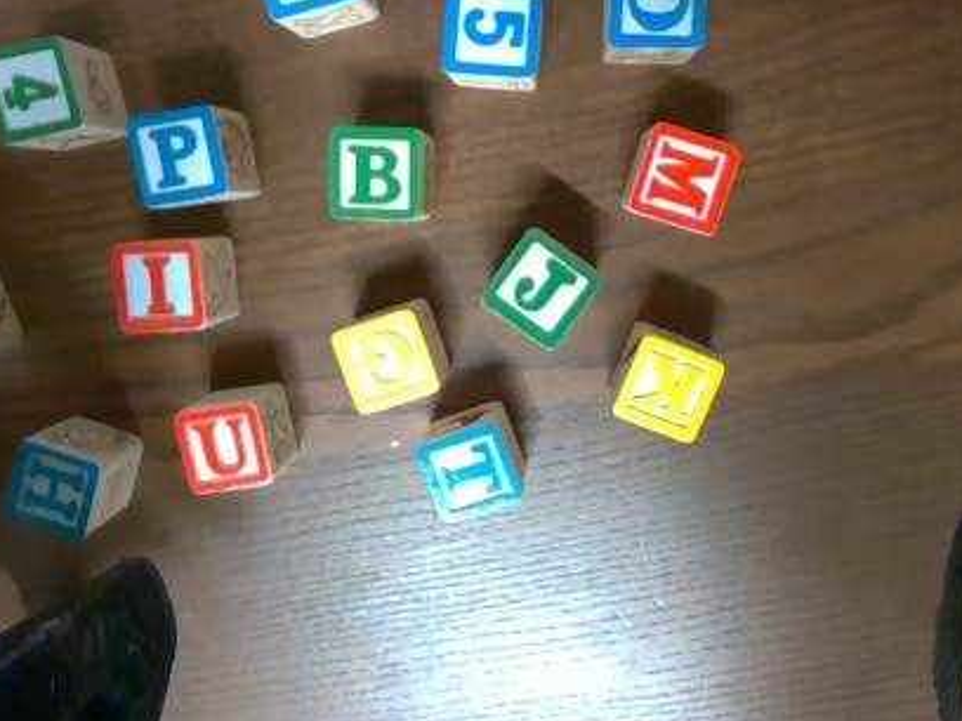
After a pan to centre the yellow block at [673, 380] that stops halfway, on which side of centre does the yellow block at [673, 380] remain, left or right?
Right
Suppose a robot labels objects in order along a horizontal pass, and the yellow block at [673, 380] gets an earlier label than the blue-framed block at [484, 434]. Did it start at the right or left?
Right
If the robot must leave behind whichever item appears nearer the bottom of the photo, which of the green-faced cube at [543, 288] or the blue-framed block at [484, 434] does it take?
The green-faced cube
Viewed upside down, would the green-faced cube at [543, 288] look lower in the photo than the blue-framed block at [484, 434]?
Yes
